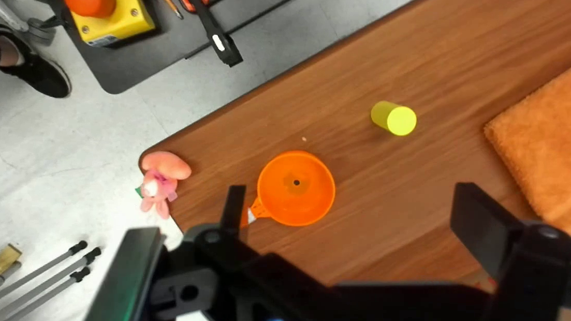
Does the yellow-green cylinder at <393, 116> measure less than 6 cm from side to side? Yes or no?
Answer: yes
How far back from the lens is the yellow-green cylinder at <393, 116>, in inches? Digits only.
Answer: 15.5
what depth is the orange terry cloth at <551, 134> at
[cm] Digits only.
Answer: 43.1
